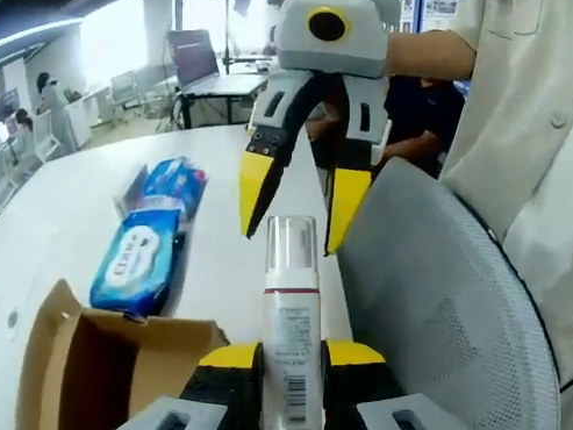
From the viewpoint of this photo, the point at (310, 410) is 3 inches away.
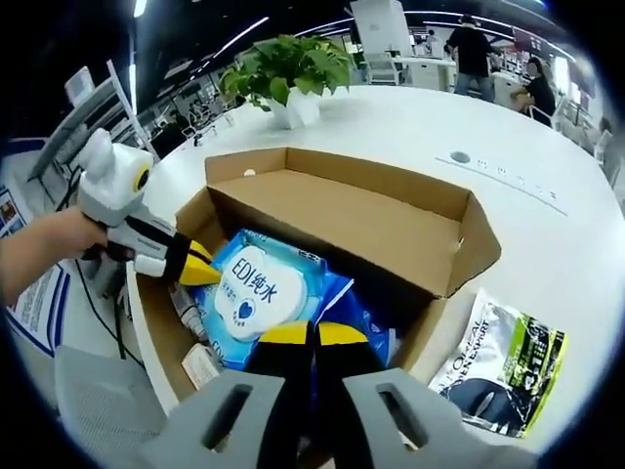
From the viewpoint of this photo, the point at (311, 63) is 15 inches away.
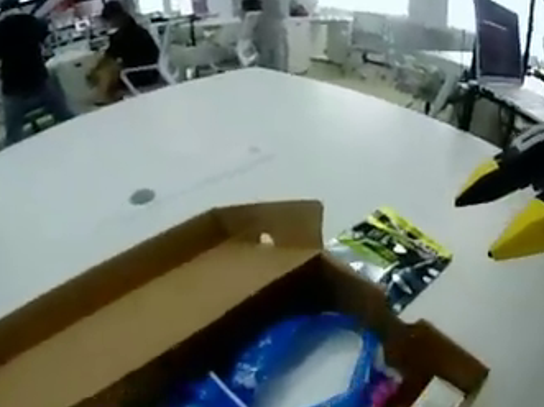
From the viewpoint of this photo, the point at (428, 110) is 94 inches away.
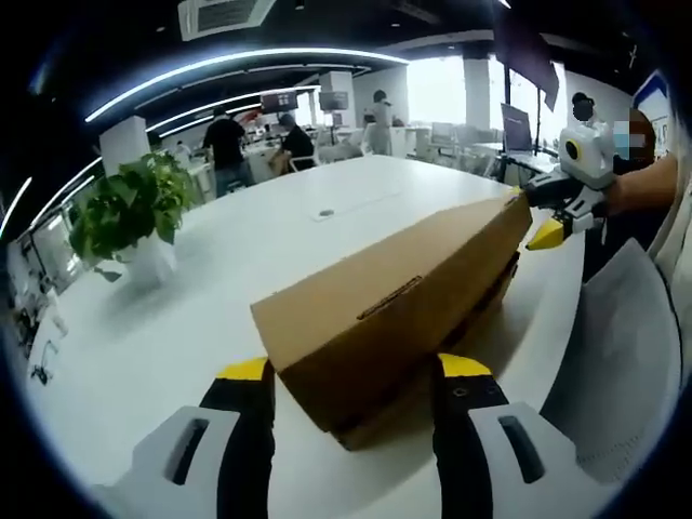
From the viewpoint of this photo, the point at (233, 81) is 145 inches away.
